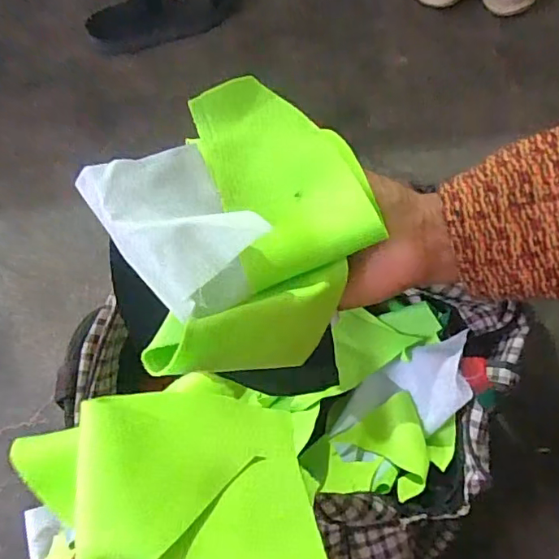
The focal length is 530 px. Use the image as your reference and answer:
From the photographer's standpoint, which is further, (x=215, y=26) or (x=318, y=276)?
(x=215, y=26)

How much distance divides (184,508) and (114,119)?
32.42 inches

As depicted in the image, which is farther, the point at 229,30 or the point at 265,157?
the point at 229,30

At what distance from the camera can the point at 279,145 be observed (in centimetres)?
32.7

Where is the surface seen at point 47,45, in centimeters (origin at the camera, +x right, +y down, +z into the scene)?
(-42.0, -42.3, 95.8)

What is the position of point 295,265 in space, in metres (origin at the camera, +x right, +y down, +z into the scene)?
(0.009, -0.008, 0.314)

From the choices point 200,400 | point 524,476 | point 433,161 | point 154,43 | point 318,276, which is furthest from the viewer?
point 154,43

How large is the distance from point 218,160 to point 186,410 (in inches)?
6.17

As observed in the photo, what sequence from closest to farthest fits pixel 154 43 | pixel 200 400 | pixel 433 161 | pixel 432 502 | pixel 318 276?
pixel 200 400
pixel 318 276
pixel 432 502
pixel 433 161
pixel 154 43

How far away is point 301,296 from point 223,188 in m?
0.082

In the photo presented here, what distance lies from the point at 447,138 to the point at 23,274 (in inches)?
27.50

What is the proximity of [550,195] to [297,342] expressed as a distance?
166 mm

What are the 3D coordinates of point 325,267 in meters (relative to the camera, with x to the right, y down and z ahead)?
(0.027, -0.007, 0.313)

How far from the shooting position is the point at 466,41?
0.930 metres

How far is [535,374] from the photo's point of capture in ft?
2.366

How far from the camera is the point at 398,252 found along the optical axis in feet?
1.033

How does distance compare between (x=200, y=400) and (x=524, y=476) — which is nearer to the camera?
(x=200, y=400)

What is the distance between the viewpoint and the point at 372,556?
0.539 m

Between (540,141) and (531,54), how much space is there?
2.467ft

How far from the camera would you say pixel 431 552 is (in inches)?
22.90

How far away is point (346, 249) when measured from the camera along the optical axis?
1.015ft

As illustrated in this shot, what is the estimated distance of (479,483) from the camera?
1.716 feet

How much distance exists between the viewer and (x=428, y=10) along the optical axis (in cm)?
94.8
